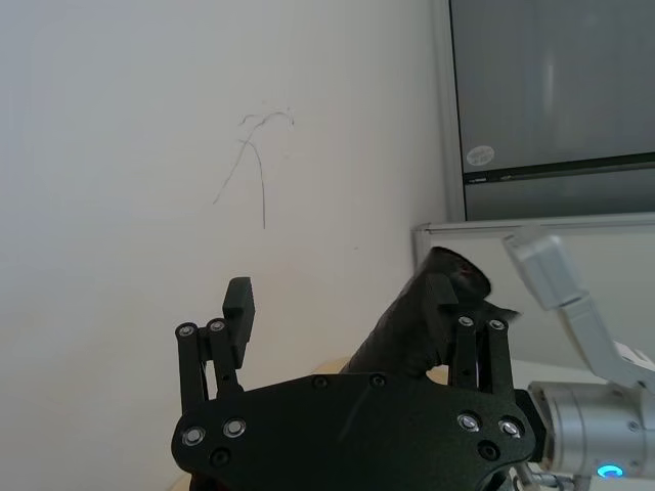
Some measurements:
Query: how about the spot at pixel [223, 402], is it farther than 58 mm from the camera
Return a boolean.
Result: True
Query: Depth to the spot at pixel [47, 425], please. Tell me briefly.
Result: Roughly 302 mm from the viewpoint.
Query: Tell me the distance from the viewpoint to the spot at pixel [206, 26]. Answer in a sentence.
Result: That's 415 mm.
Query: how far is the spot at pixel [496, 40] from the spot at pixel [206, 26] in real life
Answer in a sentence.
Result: They're about 971 mm apart.
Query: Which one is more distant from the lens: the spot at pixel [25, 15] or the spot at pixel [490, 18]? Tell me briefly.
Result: the spot at pixel [490, 18]
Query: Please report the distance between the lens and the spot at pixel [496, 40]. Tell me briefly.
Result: 1103 mm from the camera.
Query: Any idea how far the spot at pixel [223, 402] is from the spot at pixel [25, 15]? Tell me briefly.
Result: Around 322 mm, point to point.
